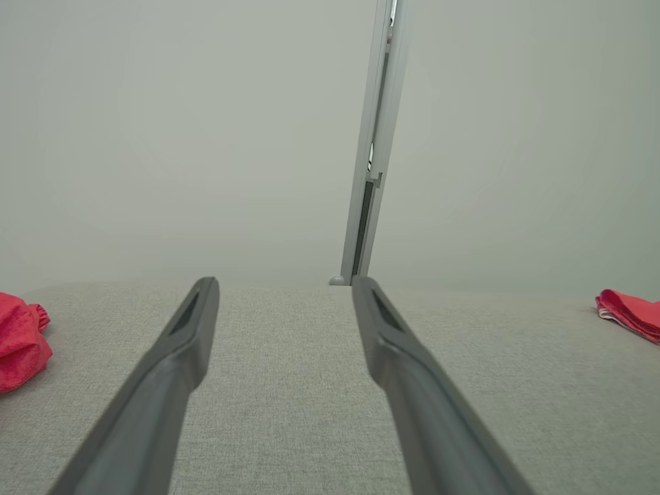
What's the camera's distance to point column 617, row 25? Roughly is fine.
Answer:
737 millimeters.
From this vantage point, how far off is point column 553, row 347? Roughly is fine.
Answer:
402 millimeters.
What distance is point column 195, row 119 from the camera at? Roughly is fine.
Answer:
672 millimeters.
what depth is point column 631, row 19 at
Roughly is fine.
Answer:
736 millimeters.
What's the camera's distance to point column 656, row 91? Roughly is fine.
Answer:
801 millimeters.
